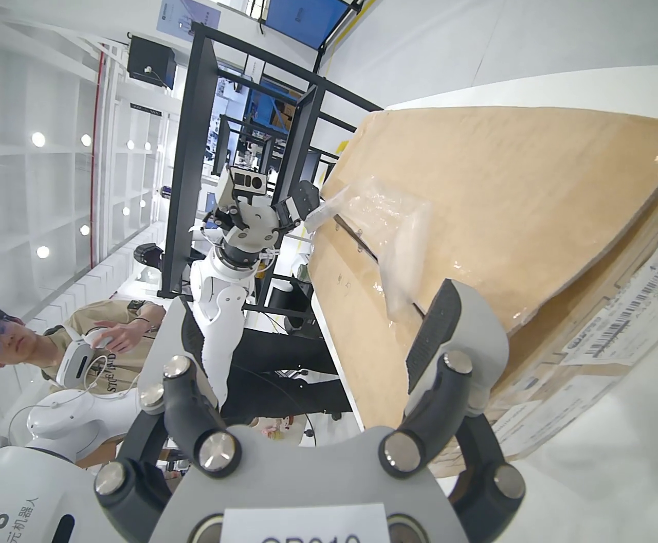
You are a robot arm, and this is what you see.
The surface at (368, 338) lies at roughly 21 cm from the camera.
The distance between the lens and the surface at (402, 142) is 22 cm.
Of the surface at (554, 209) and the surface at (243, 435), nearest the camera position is the surface at (243, 435).
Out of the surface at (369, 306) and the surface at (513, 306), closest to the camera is the surface at (513, 306).
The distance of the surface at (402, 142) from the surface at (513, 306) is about 17 cm.
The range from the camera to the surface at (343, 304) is 27 cm.
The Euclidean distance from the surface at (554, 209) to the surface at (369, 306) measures 14 cm.
